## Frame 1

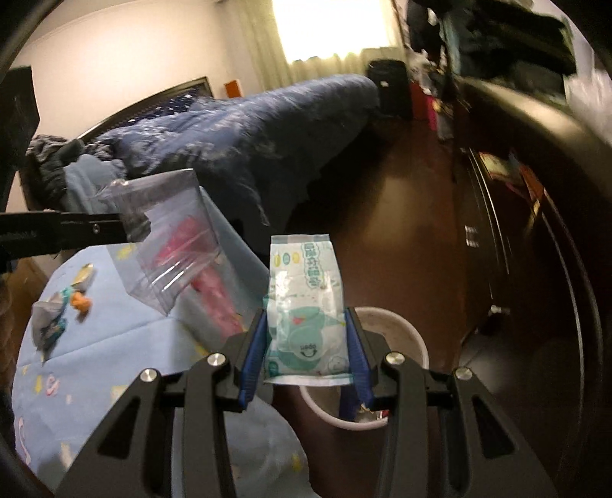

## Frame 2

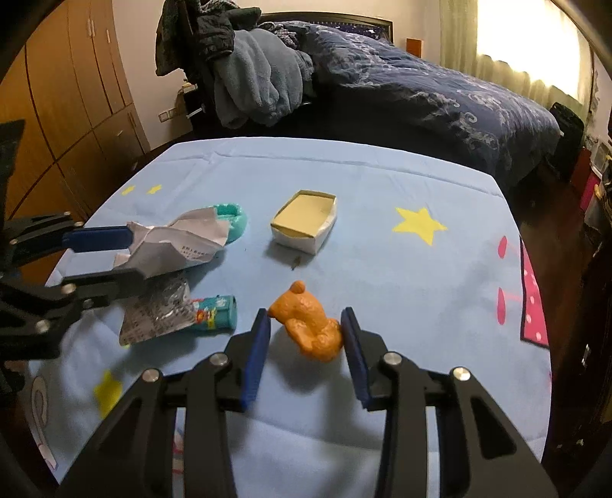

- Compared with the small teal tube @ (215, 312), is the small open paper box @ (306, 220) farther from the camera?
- Yes.
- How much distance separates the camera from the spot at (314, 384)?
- Approximately 11.6 centimeters.
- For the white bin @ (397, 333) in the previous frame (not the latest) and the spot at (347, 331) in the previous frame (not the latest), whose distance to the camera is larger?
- The white bin @ (397, 333) in the previous frame (not the latest).
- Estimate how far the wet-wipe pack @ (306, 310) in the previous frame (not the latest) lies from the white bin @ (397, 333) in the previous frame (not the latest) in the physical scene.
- Approximately 35.9 centimeters.
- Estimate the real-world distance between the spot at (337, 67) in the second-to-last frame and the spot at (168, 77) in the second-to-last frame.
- Approximately 209.3 centimeters.
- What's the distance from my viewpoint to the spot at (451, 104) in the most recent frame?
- Approximately 36.6 centimeters.
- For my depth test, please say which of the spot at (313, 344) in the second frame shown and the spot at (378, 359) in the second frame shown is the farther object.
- The spot at (313, 344) in the second frame shown.
